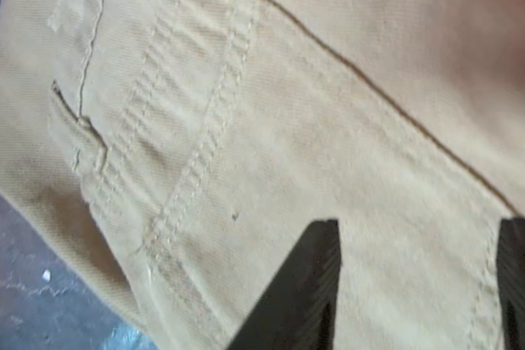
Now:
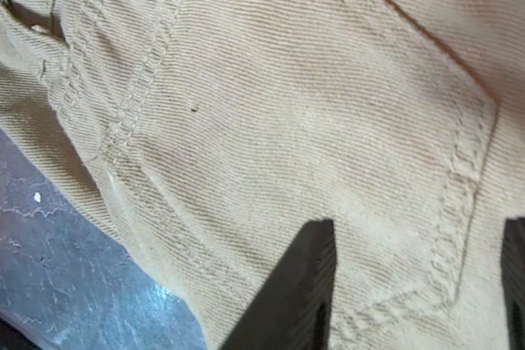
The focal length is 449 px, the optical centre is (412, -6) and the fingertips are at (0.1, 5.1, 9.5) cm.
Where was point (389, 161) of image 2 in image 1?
[424, 272]
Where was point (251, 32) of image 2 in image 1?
[294, 153]
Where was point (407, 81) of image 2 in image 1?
[442, 201]
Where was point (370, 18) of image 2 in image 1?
[409, 147]
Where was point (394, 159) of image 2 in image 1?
[428, 271]
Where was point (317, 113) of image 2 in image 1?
[355, 228]
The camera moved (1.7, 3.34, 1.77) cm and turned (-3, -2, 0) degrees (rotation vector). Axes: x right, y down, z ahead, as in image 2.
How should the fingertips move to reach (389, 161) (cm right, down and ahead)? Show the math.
Same point in image 1: (424, 272)
Lens distortion: small, but non-square pixels can throw off triangulation
Depth by eye ≈ 13.5 cm
Right of the camera ≈ -0.7 cm
Down from the camera ≈ 4.7 cm
From the fingertips = (right, down, depth) - fingertips = (-0.7, 4.7, 13.5) - (0.1, 5.1, 9.5) = (-0.8, -0.4, 4.0) cm
Between the fingers? no
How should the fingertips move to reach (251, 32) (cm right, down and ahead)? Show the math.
Same point in image 1: (294, 153)
Lens distortion: small, but non-square pixels can throw off triangulation
Depth by eye ≈ 14.3 cm
Right of the camera = (x - centre x) * depth / focal length = (251 - 412) * 14.3 / 449 = -5.1 cm
Down from the camera = (y - centre y) * depth / focal length = (32 - (-6)) * 14.3 / 449 = 1.2 cm
From the fingertips = (right, down, depth) - fingertips = (-5.1, 1.2, 14.3) - (0.1, 5.1, 9.5) = (-5.2, -3.9, 4.8) cm
Between the fingers? no
